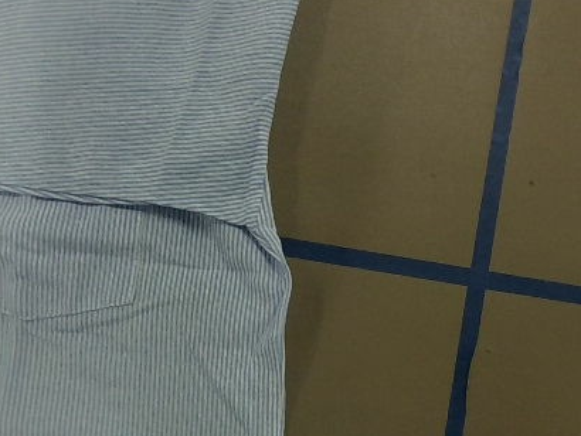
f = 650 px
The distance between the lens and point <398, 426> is 34.3 cm.
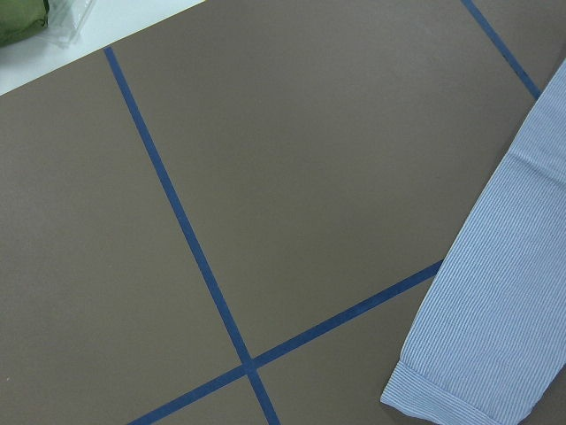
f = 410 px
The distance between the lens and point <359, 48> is 46.8 cm.
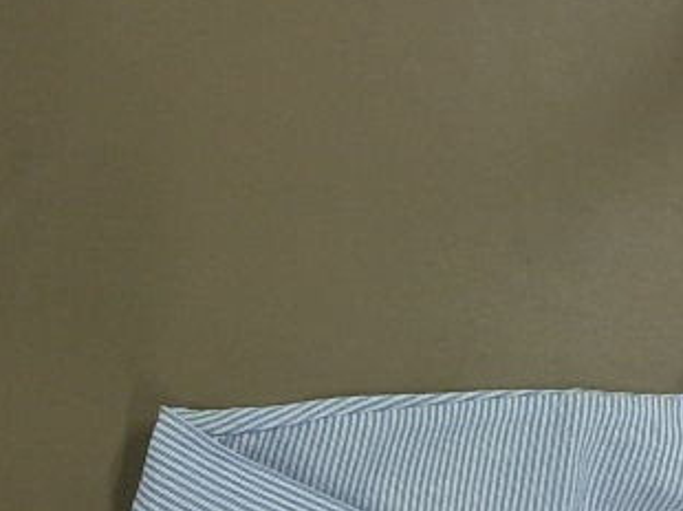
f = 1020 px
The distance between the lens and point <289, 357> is 32.3 cm.
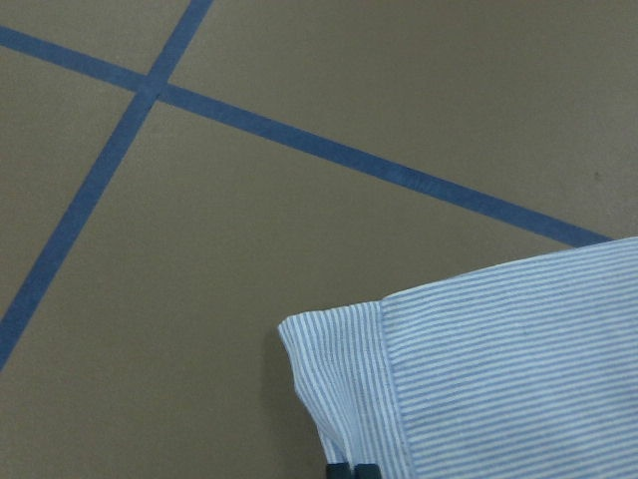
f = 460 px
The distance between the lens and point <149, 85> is 21.4 cm.
